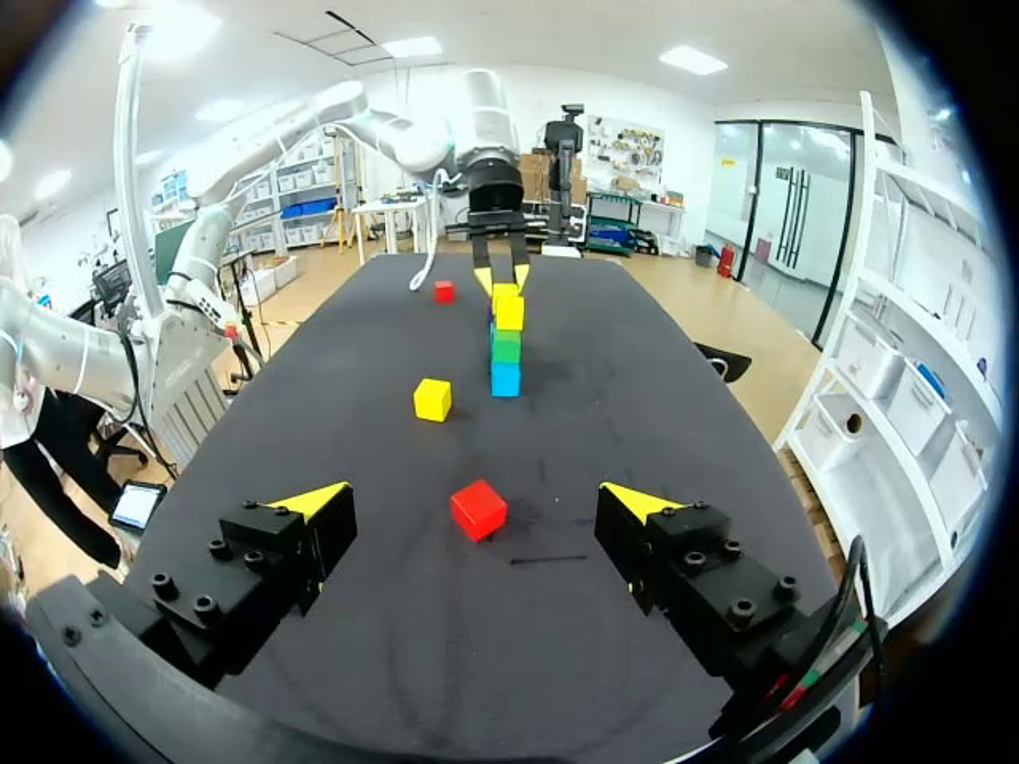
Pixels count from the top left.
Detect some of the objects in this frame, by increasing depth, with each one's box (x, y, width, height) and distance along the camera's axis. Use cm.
red cube: [451, 479, 55, 64], 22.8 cm
yellow cube: [414, 379, 38, 43], 33.2 cm
green cube: [492, 329, 30, 34], 36.9 cm
blue cube: [490, 361, 31, 37], 37.2 cm
yellow cube: [495, 296, 30, 35], 37.5 cm
red cube: [435, 280, 20, 24], 58.8 cm
black office chair: [694, 342, 58, 42], 86.8 cm
white storage bin: [272, 256, 26, 34], 294.8 cm

